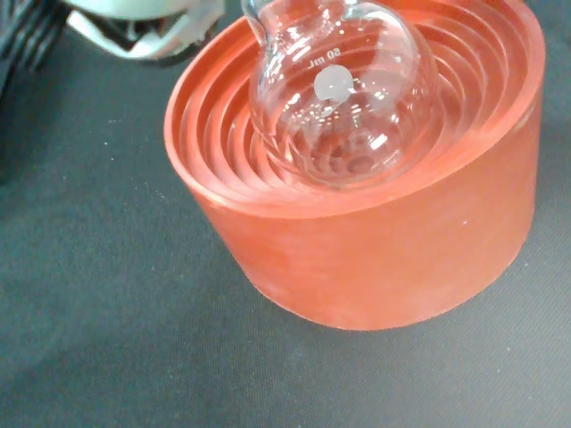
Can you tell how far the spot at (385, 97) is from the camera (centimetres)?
13.6 centimetres.
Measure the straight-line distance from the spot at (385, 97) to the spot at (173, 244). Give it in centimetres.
8.9 centimetres.
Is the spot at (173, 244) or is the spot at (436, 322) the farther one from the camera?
The spot at (173, 244).
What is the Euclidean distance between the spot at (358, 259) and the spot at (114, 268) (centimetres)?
9.9 centimetres.
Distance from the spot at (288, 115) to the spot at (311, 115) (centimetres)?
0.6 centimetres.
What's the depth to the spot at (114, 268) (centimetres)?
18.5 centimetres.
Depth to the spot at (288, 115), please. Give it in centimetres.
13.9 centimetres.
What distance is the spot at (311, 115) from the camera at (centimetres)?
13.7 centimetres.
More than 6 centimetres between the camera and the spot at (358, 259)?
Yes.
